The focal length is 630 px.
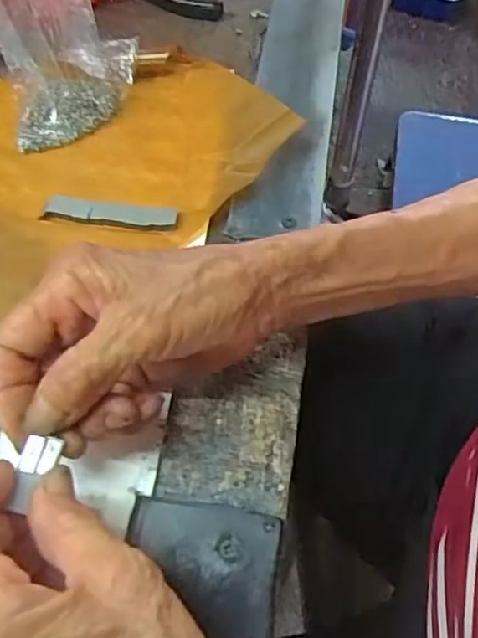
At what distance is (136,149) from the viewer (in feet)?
1.238

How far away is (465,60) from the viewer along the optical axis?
1446 millimetres

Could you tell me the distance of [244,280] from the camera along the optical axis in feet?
0.792

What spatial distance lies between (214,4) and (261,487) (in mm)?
345

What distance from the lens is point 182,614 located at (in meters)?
0.195

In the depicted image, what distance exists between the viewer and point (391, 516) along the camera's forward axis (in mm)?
405

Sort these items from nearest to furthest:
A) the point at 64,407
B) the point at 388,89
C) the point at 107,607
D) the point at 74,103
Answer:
the point at 107,607 < the point at 64,407 < the point at 74,103 < the point at 388,89

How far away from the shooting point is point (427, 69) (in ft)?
4.760

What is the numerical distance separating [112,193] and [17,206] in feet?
0.173

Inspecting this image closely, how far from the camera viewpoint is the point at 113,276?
0.239 metres

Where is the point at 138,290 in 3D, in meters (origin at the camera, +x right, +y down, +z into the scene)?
(-0.037, -0.011, 0.233)

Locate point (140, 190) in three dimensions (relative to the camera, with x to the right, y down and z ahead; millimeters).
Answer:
(-57, -75, 361)

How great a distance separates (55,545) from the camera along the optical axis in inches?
8.26

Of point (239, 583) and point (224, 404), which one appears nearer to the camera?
point (239, 583)

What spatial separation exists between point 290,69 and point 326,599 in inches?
13.61

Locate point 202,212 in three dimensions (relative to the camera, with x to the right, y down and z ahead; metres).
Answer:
(-0.020, -0.059, 0.342)

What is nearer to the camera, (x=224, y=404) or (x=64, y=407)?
(x=64, y=407)

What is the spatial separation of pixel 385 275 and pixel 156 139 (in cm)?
17.9

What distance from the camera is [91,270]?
0.242 meters

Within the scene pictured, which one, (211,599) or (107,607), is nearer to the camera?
(107,607)

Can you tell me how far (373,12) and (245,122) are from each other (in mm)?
571

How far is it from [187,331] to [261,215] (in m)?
0.131

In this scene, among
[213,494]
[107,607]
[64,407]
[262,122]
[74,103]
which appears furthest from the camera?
[74,103]
